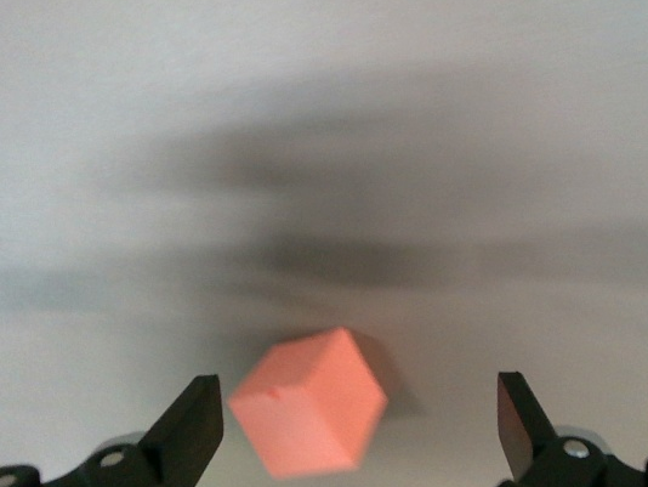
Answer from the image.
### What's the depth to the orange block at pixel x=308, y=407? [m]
Approximately 0.241 m.

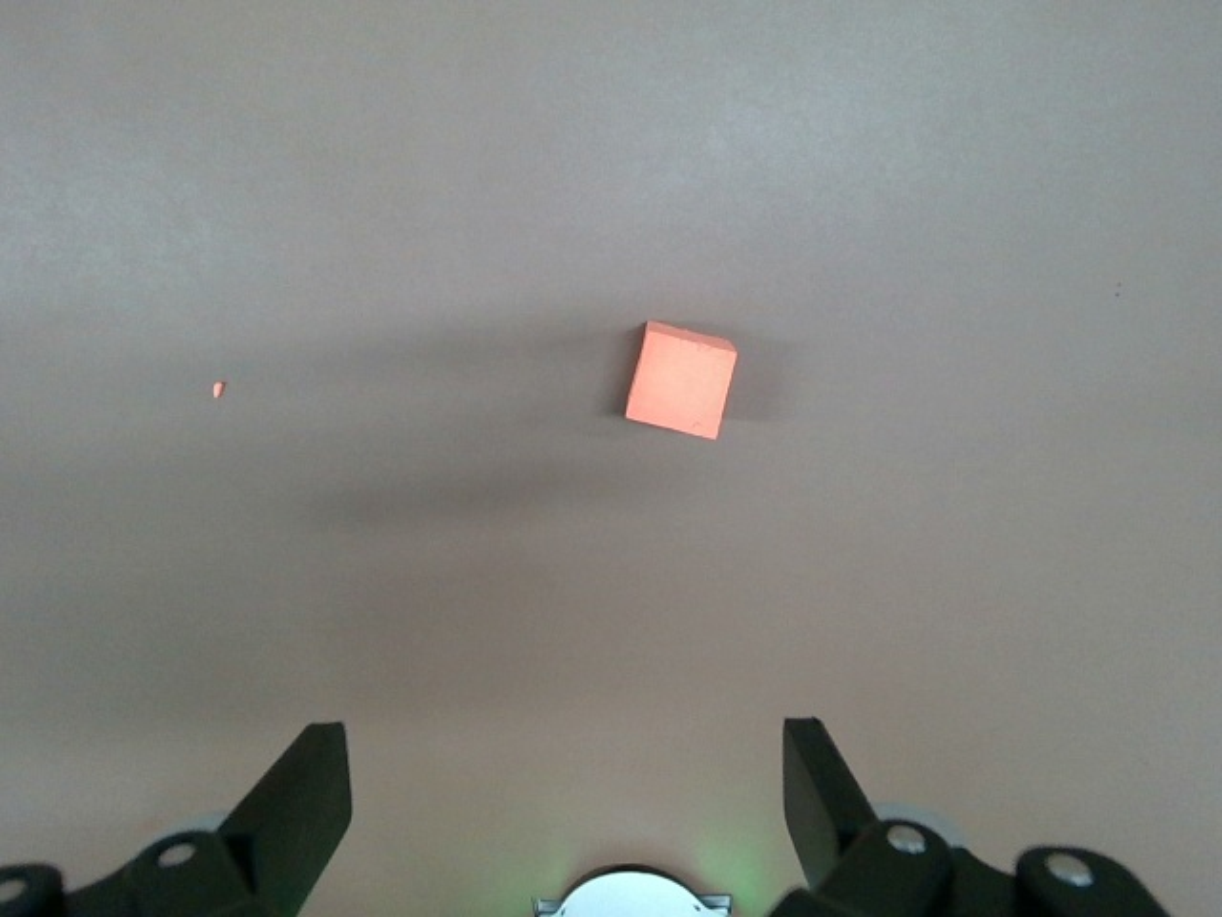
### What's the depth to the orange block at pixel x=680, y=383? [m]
Approximately 0.479 m.

